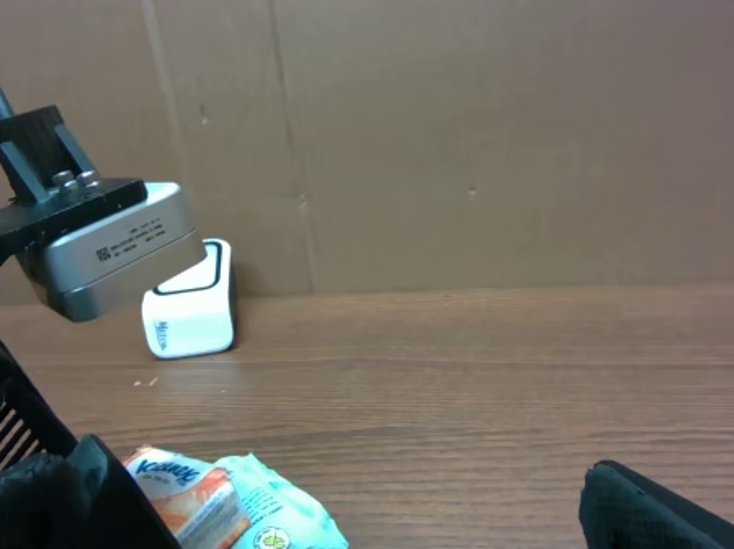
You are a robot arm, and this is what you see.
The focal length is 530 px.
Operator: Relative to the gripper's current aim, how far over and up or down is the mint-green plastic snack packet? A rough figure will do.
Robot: Left: 15 millimetres and down: 91 millimetres.
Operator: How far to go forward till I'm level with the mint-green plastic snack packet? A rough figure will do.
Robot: Approximately 63 millimetres.
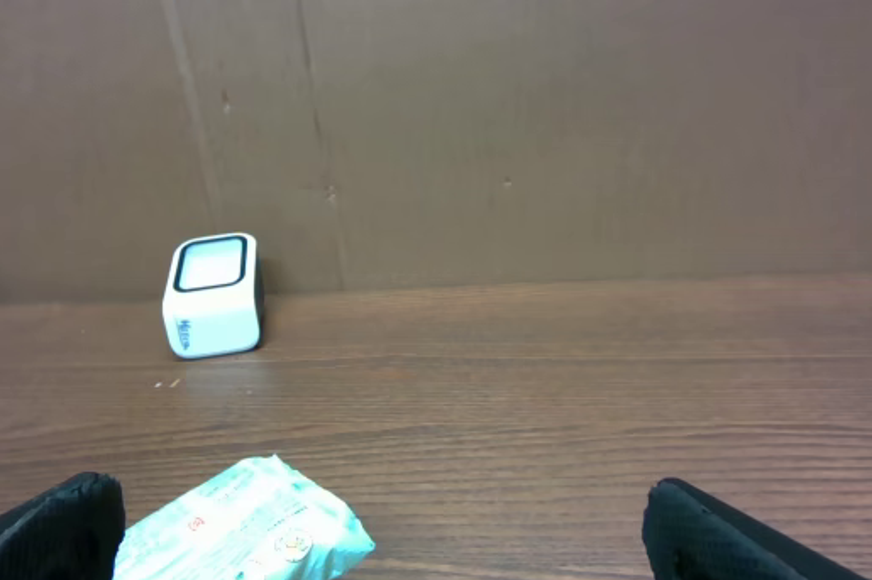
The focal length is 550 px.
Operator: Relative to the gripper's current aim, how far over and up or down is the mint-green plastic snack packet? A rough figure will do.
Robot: Left: 47 millimetres and down: 83 millimetres.
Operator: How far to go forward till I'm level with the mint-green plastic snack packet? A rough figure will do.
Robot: Approximately 65 millimetres.
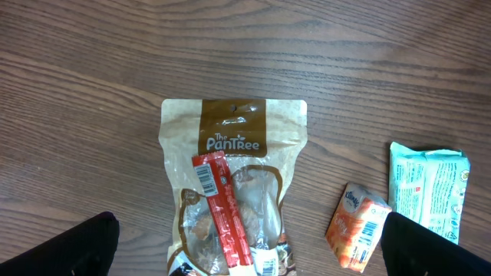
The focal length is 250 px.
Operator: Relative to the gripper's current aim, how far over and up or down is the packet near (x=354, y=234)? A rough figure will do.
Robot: Right: 106 millimetres and down: 120 millimetres.
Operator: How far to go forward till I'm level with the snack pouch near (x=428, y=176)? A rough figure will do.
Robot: Approximately 145 millimetres.
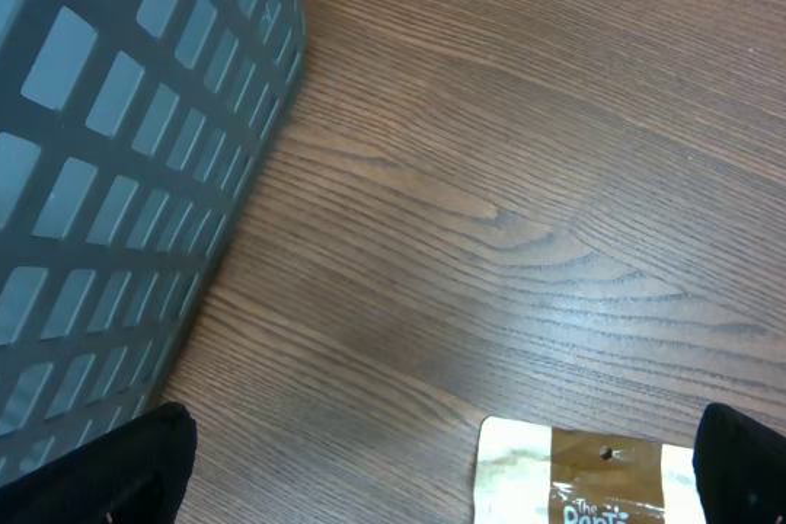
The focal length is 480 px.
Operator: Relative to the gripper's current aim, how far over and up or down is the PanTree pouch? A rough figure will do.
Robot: Right: 72 millimetres and down: 165 millimetres.
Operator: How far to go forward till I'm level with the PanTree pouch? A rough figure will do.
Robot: Approximately 126 millimetres.
